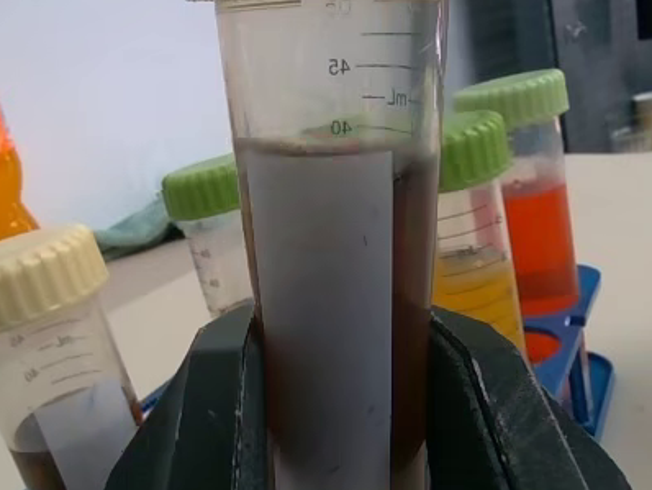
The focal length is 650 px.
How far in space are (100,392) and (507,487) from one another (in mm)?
90

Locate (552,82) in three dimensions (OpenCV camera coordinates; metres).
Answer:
(0.068, -0.049, 0.201)

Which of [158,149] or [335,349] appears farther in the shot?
[158,149]

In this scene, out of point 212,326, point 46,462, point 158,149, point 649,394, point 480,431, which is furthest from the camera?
point 158,149

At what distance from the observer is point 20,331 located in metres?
0.12

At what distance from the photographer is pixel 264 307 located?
8.4cm

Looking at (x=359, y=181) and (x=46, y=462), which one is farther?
(x=46, y=462)

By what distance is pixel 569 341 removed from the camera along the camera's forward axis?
0.20 meters

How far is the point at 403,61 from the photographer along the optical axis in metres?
0.07

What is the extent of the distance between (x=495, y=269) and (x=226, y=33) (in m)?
0.10

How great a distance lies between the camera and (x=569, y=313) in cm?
21.2

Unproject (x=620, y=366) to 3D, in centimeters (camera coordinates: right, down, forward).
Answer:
(11.5, 4.8, 25.8)

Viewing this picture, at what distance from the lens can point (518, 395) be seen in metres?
0.07

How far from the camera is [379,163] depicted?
73 millimetres

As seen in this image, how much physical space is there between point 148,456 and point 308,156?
3.6cm

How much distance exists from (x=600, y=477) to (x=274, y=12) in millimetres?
57

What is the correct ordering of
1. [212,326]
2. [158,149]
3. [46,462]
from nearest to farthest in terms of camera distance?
[212,326] < [46,462] < [158,149]

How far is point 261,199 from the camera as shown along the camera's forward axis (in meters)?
0.08

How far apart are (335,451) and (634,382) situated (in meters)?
0.20

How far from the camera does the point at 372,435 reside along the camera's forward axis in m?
0.08

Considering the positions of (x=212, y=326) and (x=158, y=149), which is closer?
(x=212, y=326)

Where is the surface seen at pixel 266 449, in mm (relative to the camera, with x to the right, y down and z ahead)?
(-8, 28, 87)
